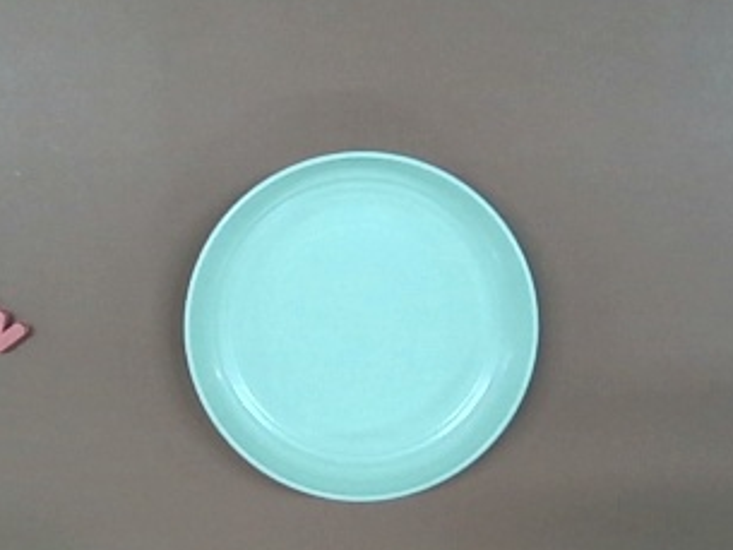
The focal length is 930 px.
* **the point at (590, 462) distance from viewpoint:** 55.6 centimeters
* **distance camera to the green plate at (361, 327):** 54.3 centimeters
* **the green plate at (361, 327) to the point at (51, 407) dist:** 19.2 centimeters
